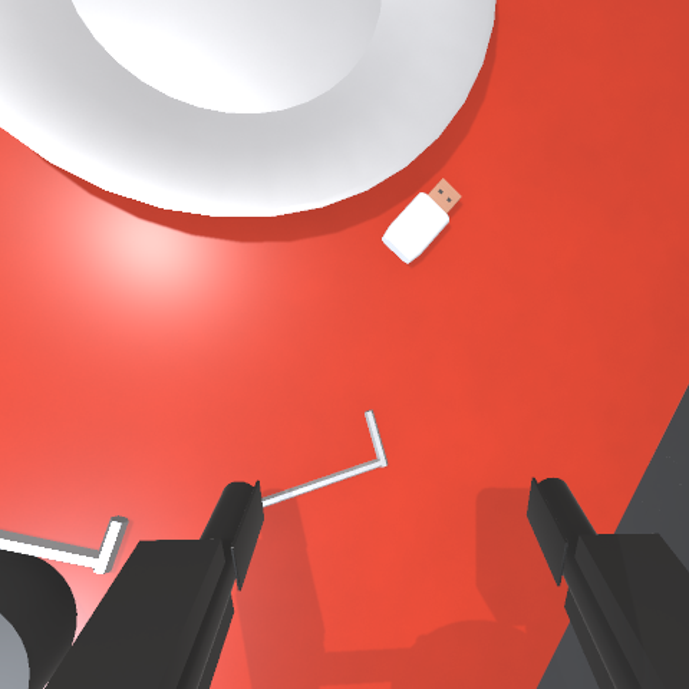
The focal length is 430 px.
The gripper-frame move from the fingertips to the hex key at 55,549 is 12.7 cm to the left, 2.2 cm down and 0.1 cm back.
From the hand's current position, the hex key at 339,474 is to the left.
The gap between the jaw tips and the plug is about 11.5 cm.
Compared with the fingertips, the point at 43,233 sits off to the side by 13.6 cm to the left.
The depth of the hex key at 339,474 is 18.6 cm.
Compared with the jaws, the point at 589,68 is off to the right.
